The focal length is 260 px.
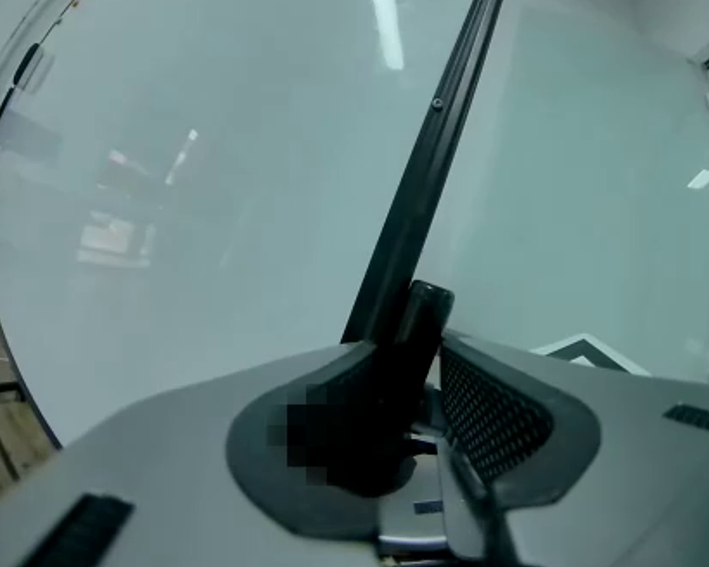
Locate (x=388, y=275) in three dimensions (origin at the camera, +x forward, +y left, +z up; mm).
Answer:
(102, -13, 3)

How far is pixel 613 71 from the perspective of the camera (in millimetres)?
430

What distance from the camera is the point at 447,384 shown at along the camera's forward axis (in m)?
0.101

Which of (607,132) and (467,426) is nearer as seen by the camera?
(467,426)

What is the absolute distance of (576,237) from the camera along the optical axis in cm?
54.6

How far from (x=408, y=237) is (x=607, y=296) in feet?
2.610

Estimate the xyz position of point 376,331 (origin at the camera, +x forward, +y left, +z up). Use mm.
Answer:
(105, -8, -19)

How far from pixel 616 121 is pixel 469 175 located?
1.871 feet

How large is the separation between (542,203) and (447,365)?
27.59 inches

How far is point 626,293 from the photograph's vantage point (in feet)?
1.676

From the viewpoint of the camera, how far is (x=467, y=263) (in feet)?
2.061

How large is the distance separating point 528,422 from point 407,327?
0.180 ft

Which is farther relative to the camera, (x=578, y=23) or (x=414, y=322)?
(x=578, y=23)

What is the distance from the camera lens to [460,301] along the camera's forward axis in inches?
25.21

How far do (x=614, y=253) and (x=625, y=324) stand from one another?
21.4 cm

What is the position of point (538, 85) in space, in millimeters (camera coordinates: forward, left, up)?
(523, -561, 594)

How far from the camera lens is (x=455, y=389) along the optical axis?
94 mm

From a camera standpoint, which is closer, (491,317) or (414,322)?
(414,322)

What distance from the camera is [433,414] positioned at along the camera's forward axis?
0.363ft

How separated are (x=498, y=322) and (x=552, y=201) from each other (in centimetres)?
36.5

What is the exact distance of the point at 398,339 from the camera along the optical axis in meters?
0.104
